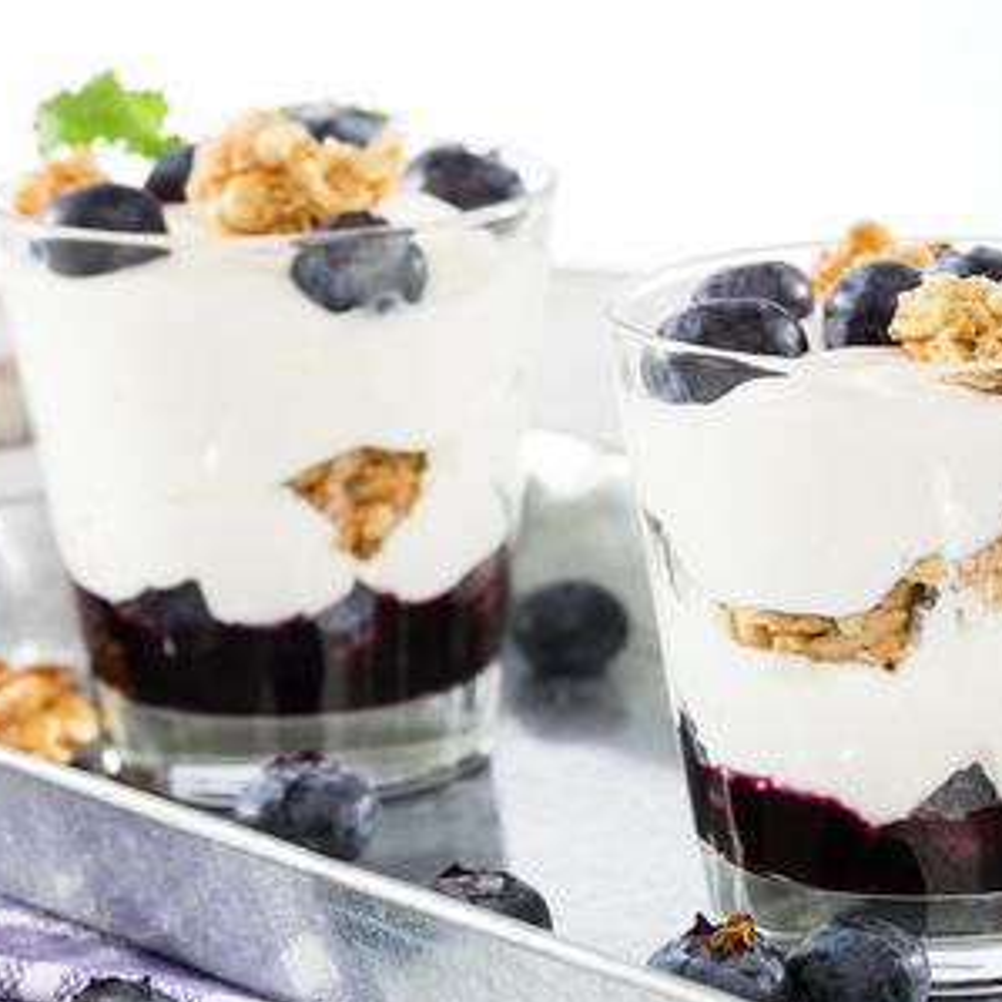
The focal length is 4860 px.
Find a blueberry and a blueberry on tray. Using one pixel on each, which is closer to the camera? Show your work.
Blueberry: pixel (725, 336), depth ≈ 56.1 cm
Blueberry on tray: pixel (309, 805), depth ≈ 63.4 cm
Compare the depths: 56.1 < 63.4
Answer: blueberry
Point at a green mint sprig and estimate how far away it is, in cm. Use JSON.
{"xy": [105, 118], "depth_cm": 66.8}
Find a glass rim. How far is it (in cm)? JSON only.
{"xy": [859, 356], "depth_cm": 55.6}
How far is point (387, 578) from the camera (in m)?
0.661
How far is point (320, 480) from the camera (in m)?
0.650
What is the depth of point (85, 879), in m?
0.615
